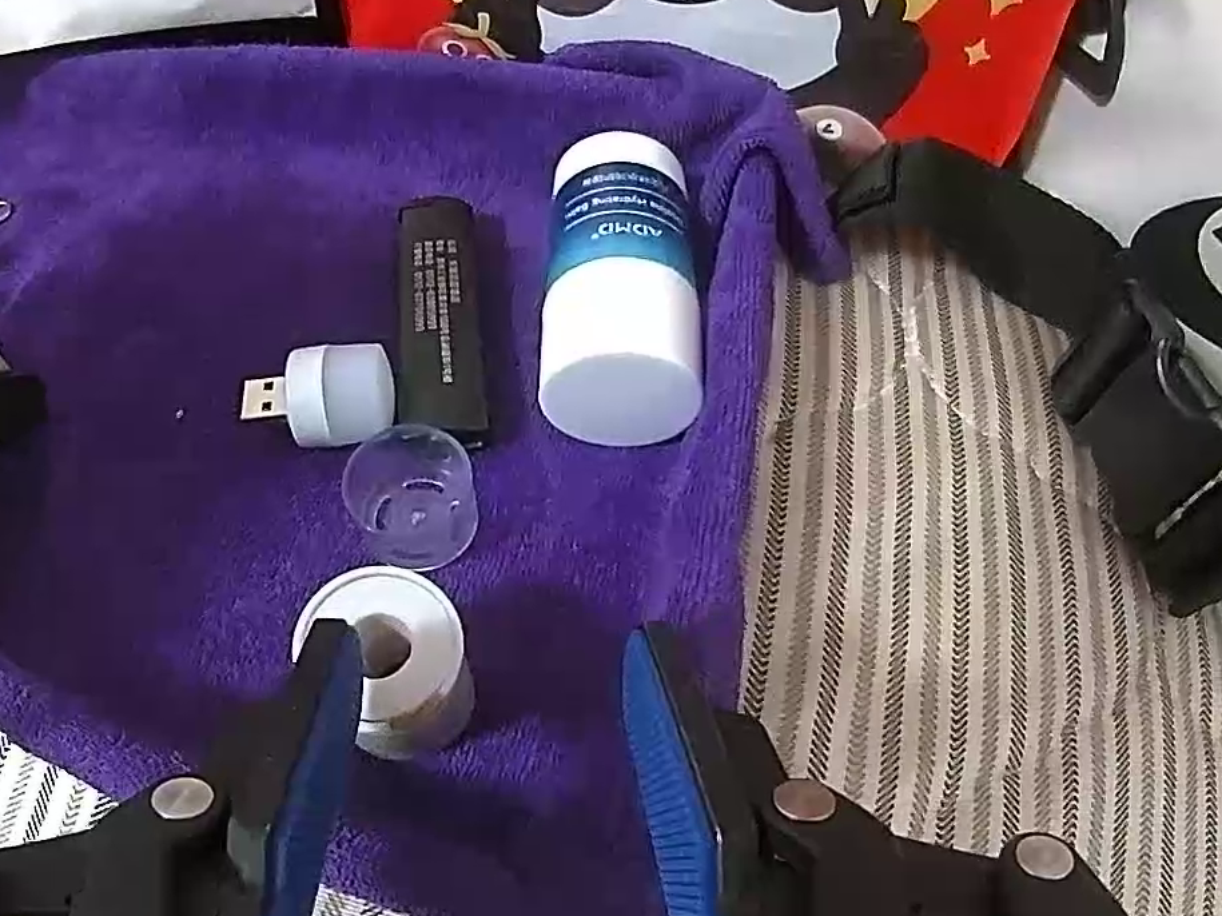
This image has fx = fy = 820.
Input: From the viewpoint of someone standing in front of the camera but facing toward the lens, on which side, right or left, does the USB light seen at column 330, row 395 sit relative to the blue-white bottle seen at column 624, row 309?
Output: right
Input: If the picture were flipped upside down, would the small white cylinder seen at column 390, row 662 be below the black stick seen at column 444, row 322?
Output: no
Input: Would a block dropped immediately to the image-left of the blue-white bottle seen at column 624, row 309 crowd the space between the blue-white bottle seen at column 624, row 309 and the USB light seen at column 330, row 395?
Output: yes
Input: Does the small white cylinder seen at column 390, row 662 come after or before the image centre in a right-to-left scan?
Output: after
